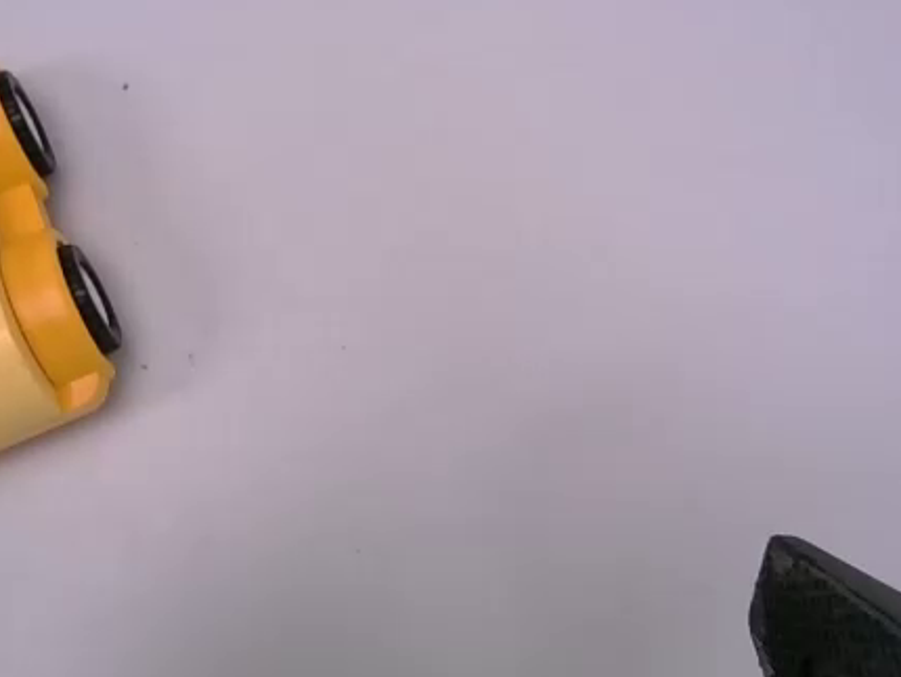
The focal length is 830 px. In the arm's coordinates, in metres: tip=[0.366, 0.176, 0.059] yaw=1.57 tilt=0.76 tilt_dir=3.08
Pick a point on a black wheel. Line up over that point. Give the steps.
Black wheel: at (19, 110)
Spot straight below the gripper: (337, 570)
Gap right in the image ≈ -0.072 m
Gap up in the image ≈ 0.101 m
Image right, in the arm's axes = (cos(yaw), sin(yaw)) = (cos(1.57), sin(1.57)) = (0.001, 1.000)
Image up, in the arm's axes = (-sin(yaw), cos(yaw)) = (-1.000, 0.001)
Move = gap right · image right + gap up · image up = -0.072 · (0.001, 1.000) + 0.101 · (-1.000, 0.001) = (-0.101, -0.072) m
Target = tip + move = (0.366, 0.176) + (-0.101, -0.072) = (0.265, 0.104) m
Length of the move = √((-0.101)² + (-0.072)²) = 0.124 m
Lined up before the move (within 0.02 m)? 0.124 ≥ 0.02, so no
